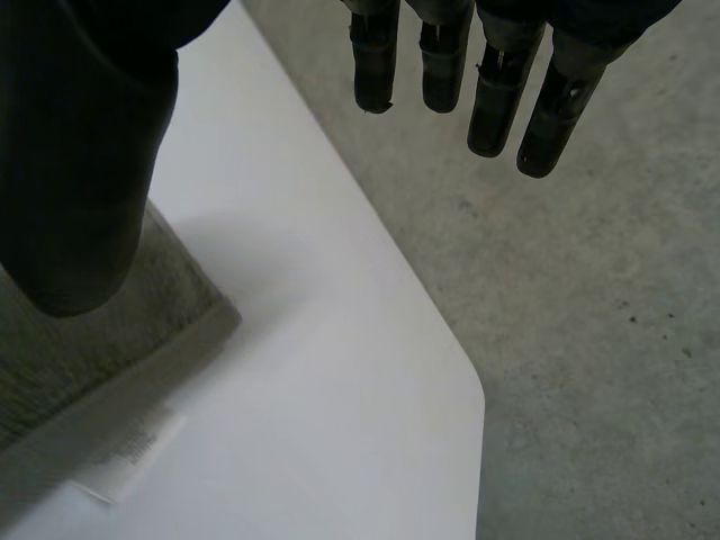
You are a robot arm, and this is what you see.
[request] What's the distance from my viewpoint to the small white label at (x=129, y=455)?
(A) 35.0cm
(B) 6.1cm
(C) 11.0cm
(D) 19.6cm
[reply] (D) 19.6cm
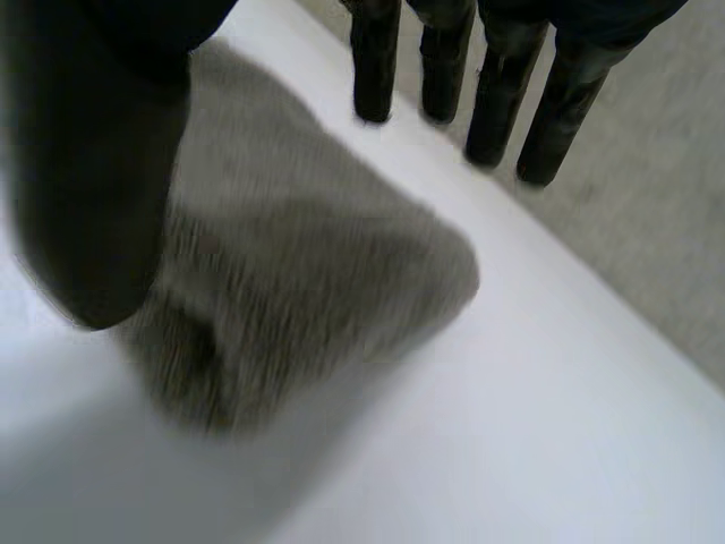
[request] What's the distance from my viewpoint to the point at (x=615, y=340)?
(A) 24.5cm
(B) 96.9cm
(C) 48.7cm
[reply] (C) 48.7cm
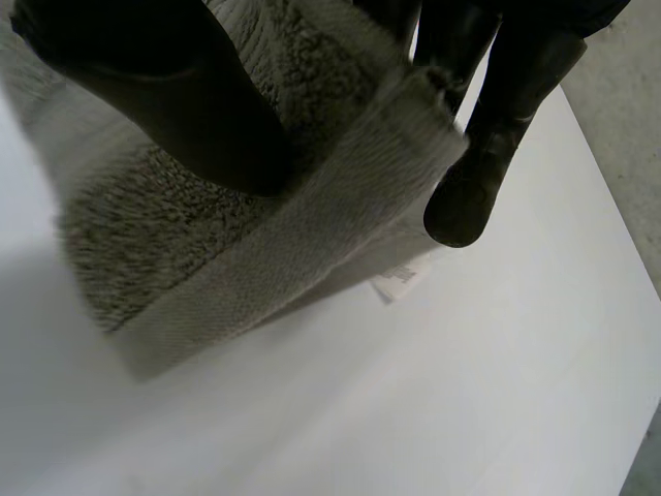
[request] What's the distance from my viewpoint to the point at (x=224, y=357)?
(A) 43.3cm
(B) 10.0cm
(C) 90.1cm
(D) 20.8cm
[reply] (D) 20.8cm
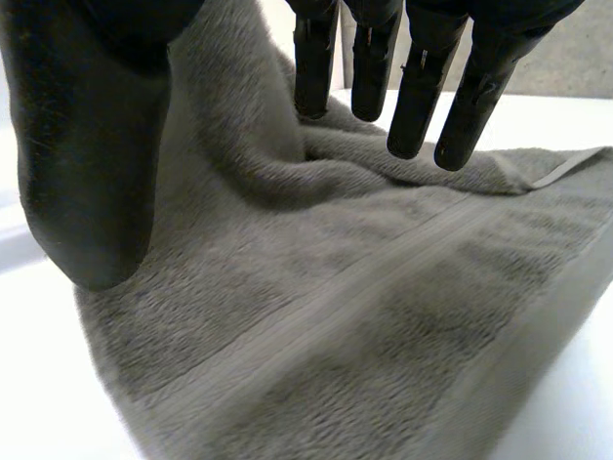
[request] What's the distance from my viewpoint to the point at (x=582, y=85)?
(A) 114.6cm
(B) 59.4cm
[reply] (B) 59.4cm
